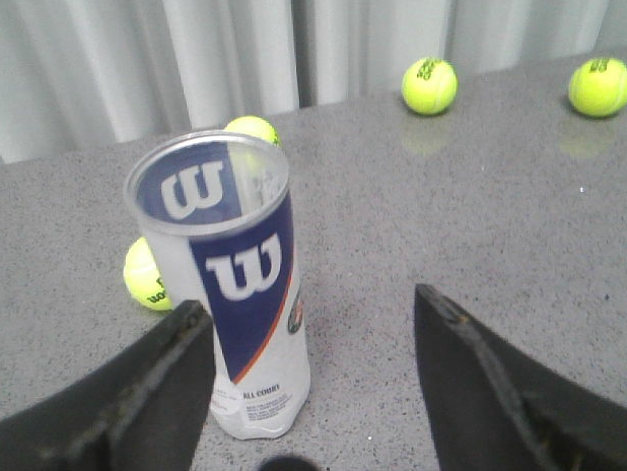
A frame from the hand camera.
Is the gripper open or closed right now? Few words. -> It's open
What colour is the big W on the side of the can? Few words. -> White
What depth would a depth sensor at the camera report for the tennis can @ column 246, row 298, in cm? -> 24.0 cm
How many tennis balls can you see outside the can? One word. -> Four
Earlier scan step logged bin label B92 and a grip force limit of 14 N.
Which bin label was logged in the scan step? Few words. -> B92
